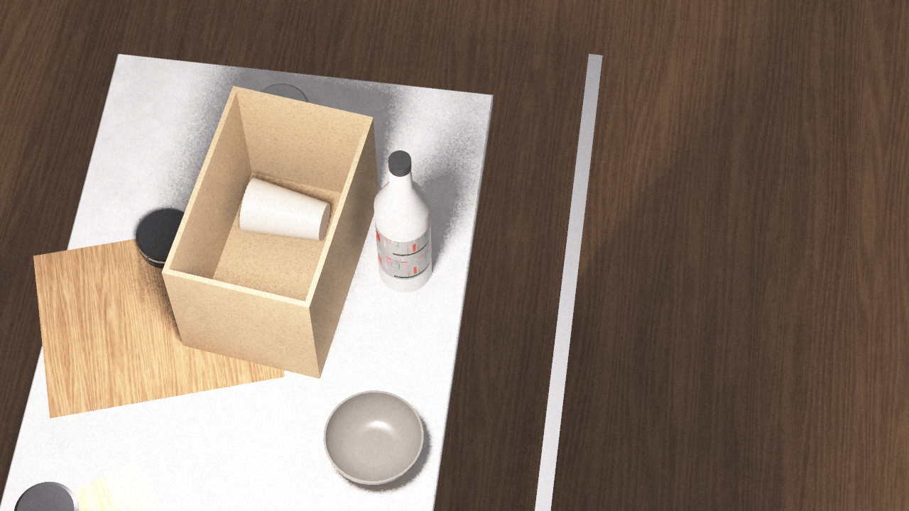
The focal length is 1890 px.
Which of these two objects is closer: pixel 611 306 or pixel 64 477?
pixel 64 477

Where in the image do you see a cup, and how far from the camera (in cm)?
(282, 212), 266.4 cm

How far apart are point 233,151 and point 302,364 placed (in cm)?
31.7

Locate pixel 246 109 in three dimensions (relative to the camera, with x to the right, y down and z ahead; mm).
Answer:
(-289, -203, 2620)

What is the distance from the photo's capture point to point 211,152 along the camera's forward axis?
2537mm

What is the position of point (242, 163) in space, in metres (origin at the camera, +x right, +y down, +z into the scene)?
(-0.304, -0.132, 2.709)

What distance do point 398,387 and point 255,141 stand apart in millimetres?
409

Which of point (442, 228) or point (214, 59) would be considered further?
point (214, 59)

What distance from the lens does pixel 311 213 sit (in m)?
2.664

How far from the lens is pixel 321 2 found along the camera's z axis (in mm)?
3791

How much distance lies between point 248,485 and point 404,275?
1.190ft

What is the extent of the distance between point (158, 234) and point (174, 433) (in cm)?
29.7

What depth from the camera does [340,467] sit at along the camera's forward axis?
2533mm

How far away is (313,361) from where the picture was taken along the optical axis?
2573 mm

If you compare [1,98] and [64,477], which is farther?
[1,98]

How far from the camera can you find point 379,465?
255.5 centimetres

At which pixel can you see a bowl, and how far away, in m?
(373,437), 2.575 m

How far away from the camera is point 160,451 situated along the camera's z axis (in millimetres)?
2570

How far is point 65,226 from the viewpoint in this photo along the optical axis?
11.635 feet
